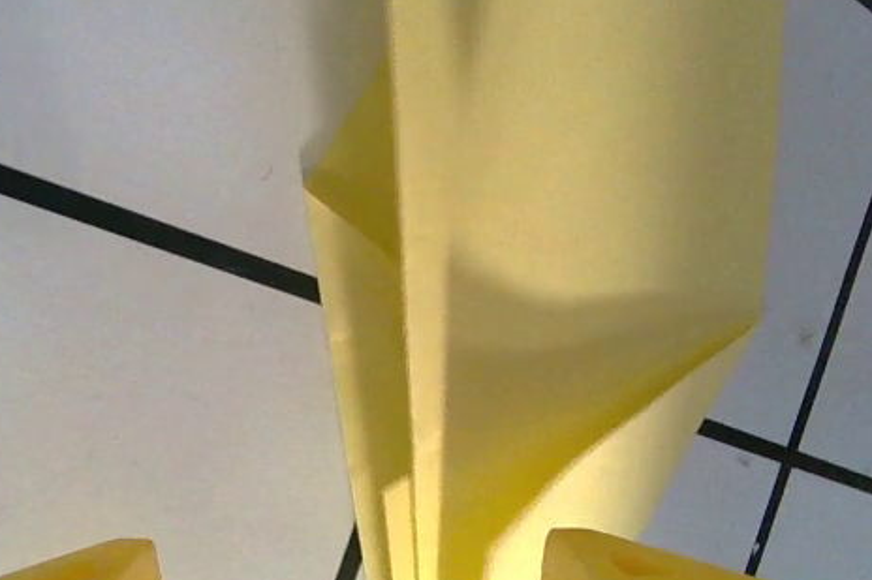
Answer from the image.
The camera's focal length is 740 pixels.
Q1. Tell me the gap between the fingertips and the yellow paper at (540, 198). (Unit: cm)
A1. 8

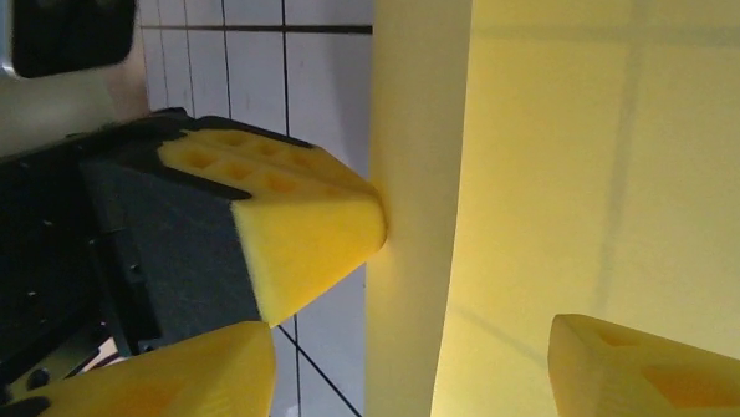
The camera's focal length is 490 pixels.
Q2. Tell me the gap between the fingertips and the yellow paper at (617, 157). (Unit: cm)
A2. 7

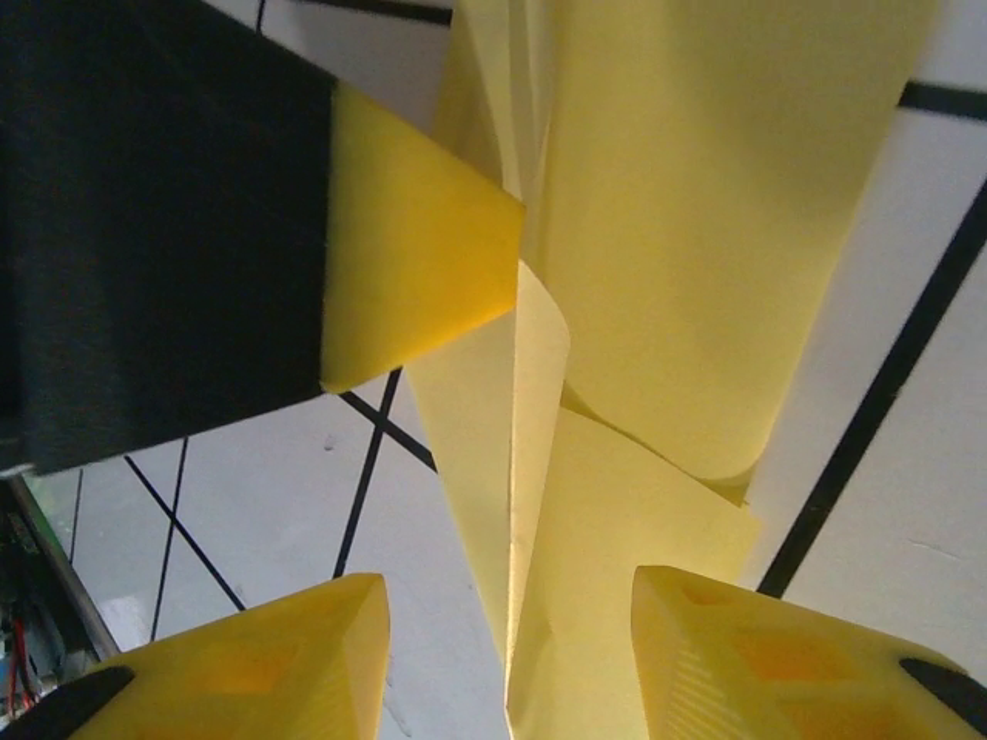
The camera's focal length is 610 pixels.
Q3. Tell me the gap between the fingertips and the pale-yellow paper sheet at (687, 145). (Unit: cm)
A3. 8

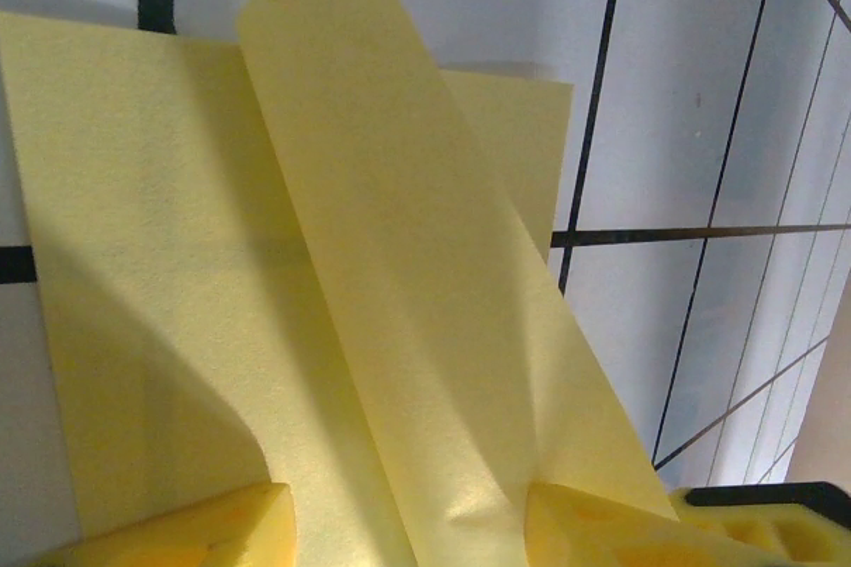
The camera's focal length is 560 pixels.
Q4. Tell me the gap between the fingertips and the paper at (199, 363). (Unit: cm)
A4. 4

